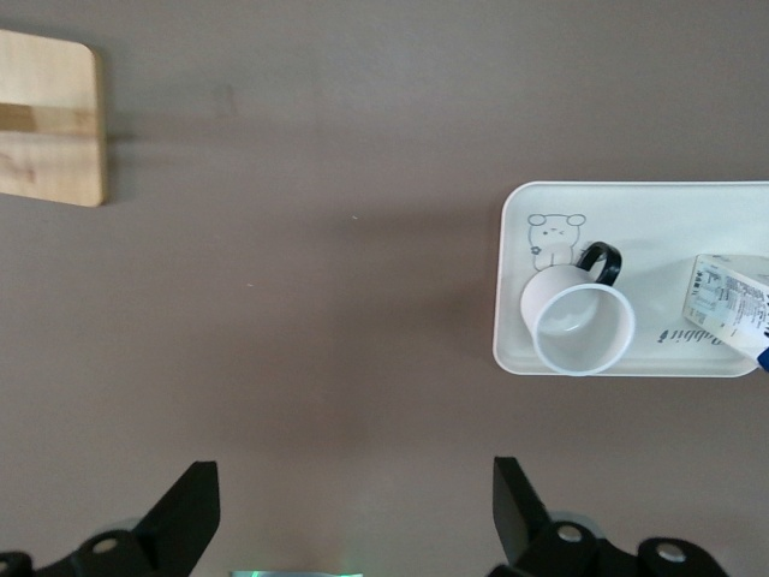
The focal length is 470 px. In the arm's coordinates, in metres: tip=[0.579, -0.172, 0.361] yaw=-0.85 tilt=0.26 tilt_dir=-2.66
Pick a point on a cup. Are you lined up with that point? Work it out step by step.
Cup: at (578, 323)
Where the gripper would land: (398, 239)
Gap right in the picture ≈ 0.202 m
Gap up in the picture ≈ -0.099 m
Picture right, in the arm's axes = (cos(yaw), sin(yaw)) = (cos(-0.85), sin(-0.85)) = (0.660, -0.751)
Picture up, in the arm's axes = (-sin(yaw), cos(yaw)) = (0.751, 0.660)
Move = gap right × picture right + gap up × picture up = 0.202 × (0.660, -0.751) + (-0.099) × (0.751, 0.660) = (0.059, -0.217) m
Target = tip + move = (0.579, -0.172) + (0.059, -0.217) = (0.638, -0.389) m
Length of the move = √(0.059² + (-0.217)²) = 0.225 m
Lined up (within 0.02 m)? 0.225 ≥ 0.02, so no
